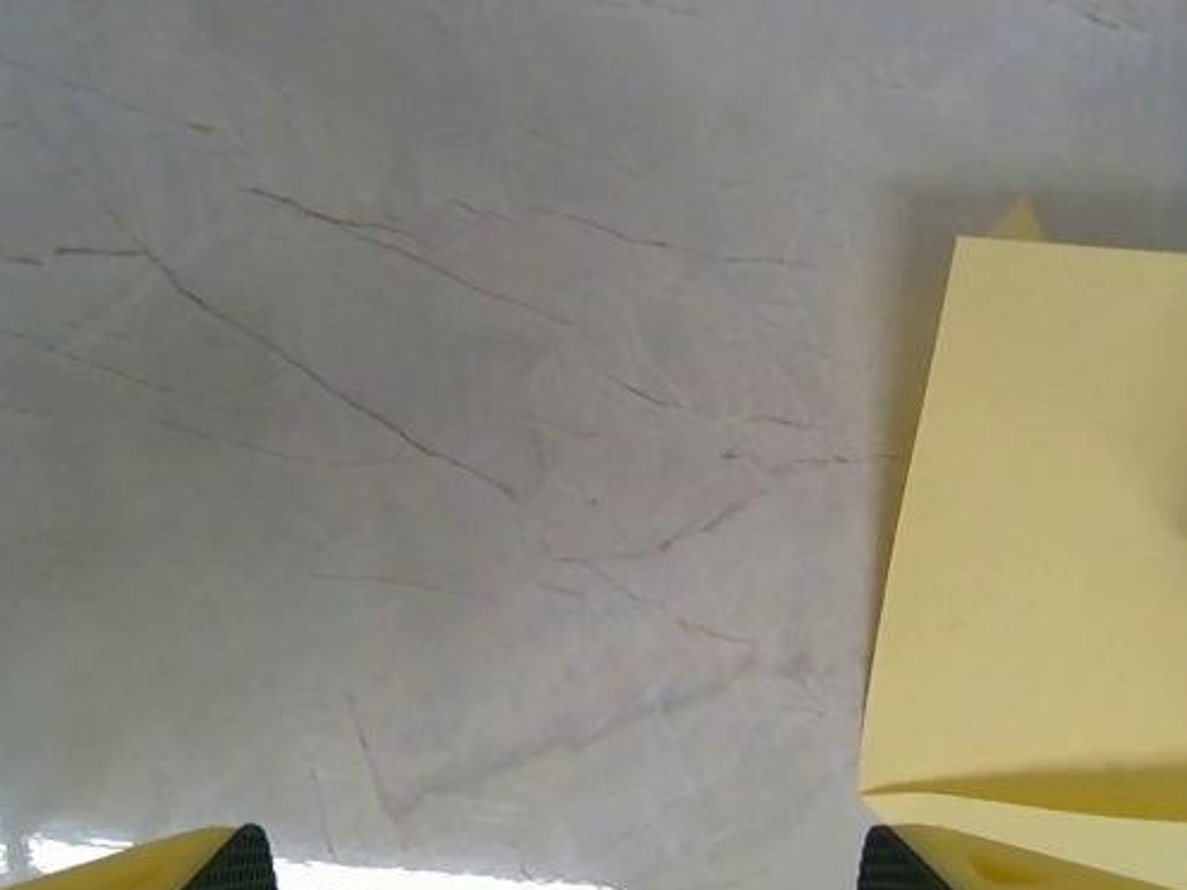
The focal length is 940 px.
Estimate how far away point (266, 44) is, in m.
0.12
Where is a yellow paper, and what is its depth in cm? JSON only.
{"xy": [1130, 407], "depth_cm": 18.4}
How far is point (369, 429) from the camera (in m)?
0.13
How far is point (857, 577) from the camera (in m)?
0.17
